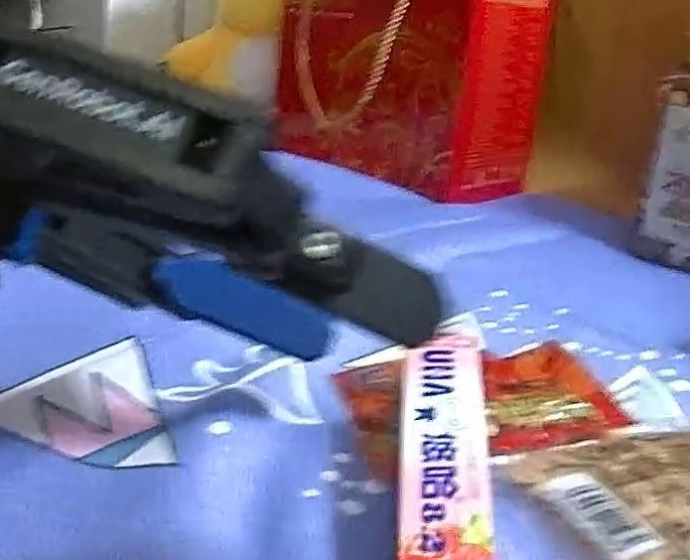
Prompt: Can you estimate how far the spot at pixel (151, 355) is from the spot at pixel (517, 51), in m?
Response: 0.369 metres.

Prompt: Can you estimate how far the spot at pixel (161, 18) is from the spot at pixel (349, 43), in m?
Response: 0.408 metres.

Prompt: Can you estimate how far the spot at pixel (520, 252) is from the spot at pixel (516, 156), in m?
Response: 0.177 metres.

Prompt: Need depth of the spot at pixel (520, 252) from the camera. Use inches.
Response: 16.5 inches.

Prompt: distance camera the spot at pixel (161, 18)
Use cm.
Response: 87.4 centimetres.

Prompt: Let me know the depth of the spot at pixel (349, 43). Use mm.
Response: 570 millimetres.

